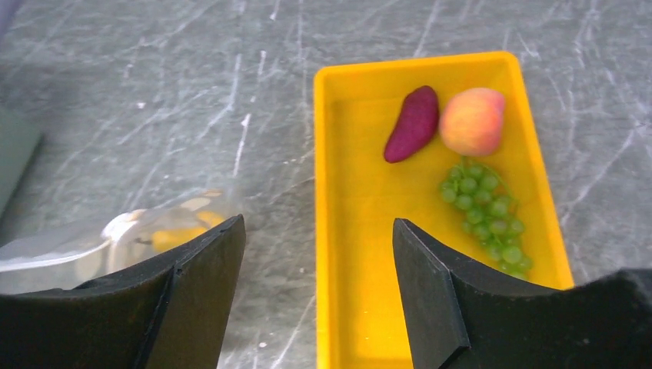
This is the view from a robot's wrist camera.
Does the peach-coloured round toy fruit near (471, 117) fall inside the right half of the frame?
yes

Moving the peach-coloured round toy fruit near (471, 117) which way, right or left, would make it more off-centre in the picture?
right

